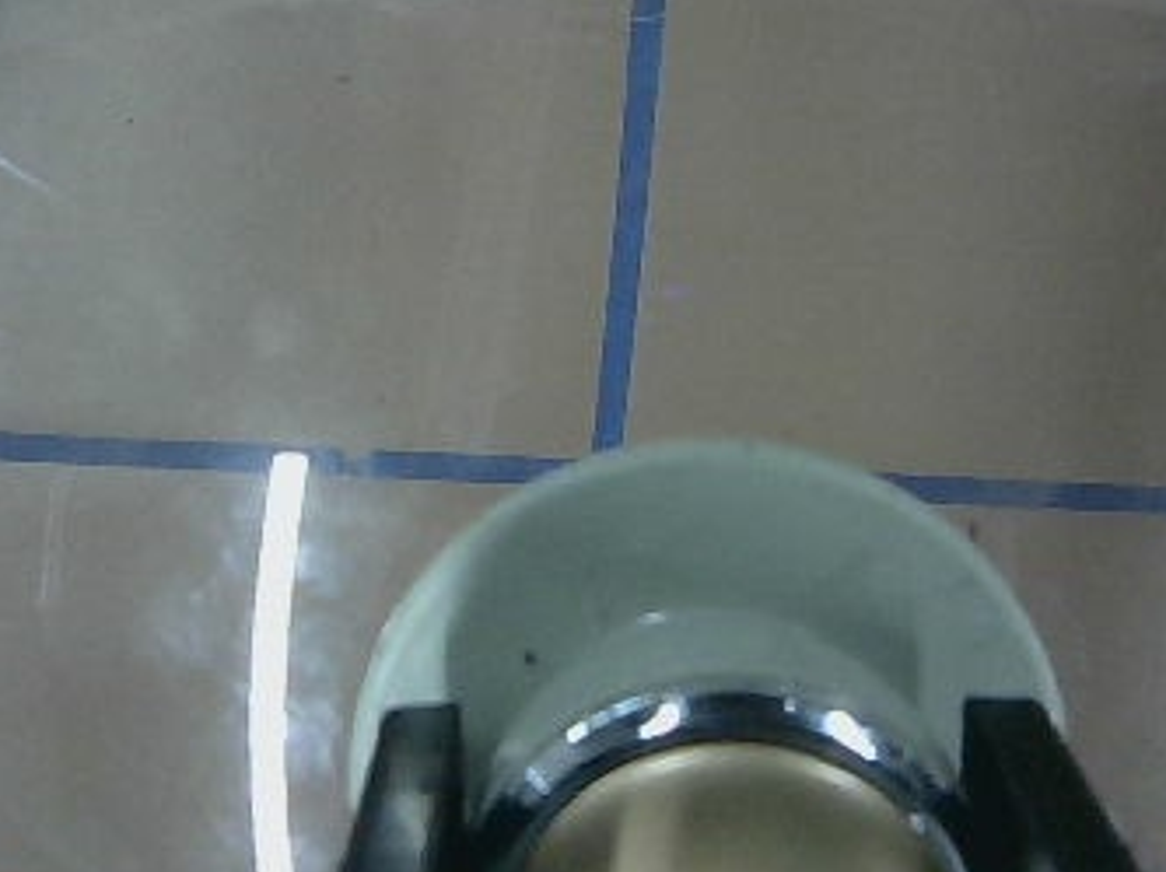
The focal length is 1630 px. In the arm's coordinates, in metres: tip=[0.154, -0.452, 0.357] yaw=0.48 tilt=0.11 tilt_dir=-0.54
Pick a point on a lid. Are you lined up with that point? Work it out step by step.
Lid: pixel (575, 22)
Spot straight below the gripper: (708, 792)
Error right in the picture ≈ 0.007 m (measured in the arm's xy plane; from this camera angle, the point appears left of the landing spot)
Error up in the picture ≈ 0.043 m
Picture right, in the arm's axes = (cos(yaw), sin(yaw)) = (cos(0.48), sin(0.48)) = (0.887, 0.462)
Picture up, in the arm's axes = (-sin(yaw), cos(yaw)) = (-0.462, 0.887)
Move = error right · picture right + error up · picture up = 0.007 · (0.887, 0.462) + 0.043 · (-0.462, 0.887) = (-0.014, 0.041) m
Target = tip + move = (0.154, -0.452) + (-0.014, 0.041) = (0.140, -0.411) m
Distance to move = √((-0.014)² + 0.041²) = 0.043 m
Lined up (within 0.02 m)? 0.043 ≥ 0.02, so no
